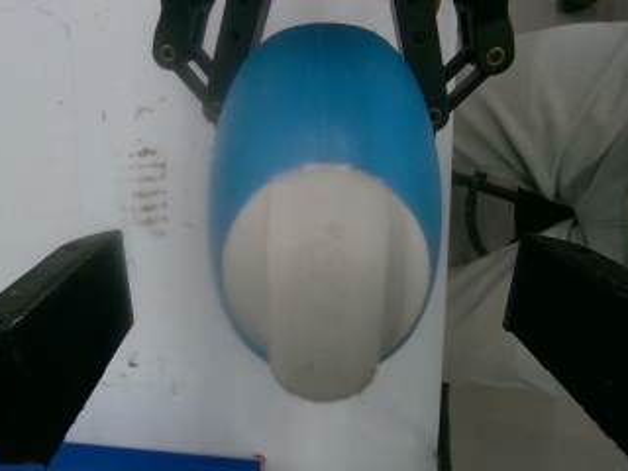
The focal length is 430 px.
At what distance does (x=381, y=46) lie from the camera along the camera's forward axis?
96 millimetres

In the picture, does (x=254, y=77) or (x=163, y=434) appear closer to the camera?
(x=254, y=77)

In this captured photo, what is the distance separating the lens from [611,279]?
7.7 cm

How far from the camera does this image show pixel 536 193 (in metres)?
0.532

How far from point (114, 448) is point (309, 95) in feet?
1.287

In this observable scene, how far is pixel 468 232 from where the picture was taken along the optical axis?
91.5 centimetres

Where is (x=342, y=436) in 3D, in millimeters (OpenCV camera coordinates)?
(23, 166, 354)

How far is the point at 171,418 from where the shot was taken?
35.7 cm

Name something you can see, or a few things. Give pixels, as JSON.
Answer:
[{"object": "cap", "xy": [326, 281]}]

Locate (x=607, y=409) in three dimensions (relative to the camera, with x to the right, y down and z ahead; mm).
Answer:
(50, 30, 78)

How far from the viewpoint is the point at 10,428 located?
6.3 centimetres

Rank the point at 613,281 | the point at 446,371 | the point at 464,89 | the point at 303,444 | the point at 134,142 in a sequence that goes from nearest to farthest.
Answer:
the point at 613,281 → the point at 464,89 → the point at 134,142 → the point at 303,444 → the point at 446,371

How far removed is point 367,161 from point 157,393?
13.72 inches

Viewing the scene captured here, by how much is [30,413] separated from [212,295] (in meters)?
0.285

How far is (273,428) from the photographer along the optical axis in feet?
1.166

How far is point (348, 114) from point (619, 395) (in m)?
0.066

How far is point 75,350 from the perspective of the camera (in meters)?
0.075

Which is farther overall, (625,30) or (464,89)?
(625,30)
